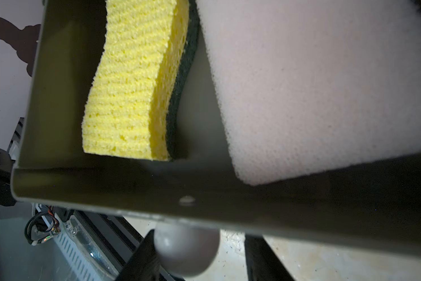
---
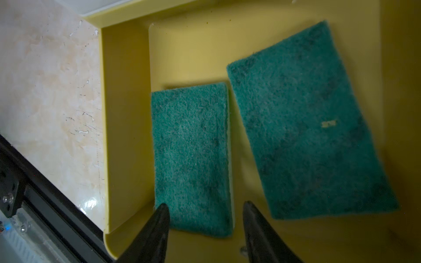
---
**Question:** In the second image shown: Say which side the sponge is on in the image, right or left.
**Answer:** Right.

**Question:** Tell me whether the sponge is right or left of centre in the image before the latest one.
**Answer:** Left.

